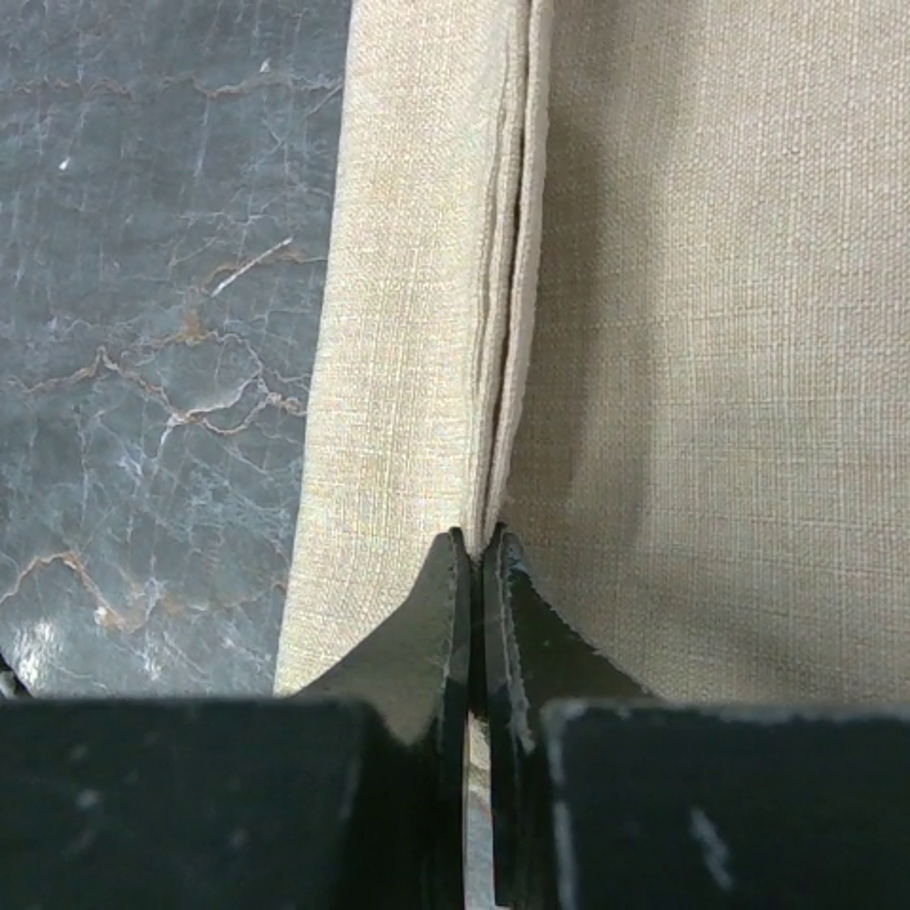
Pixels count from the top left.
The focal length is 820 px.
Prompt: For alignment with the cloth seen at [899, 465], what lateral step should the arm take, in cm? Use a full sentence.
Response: The horizontal offset in the image from the tool tip to the cloth seen at [899, 465] is 6.4 cm right.

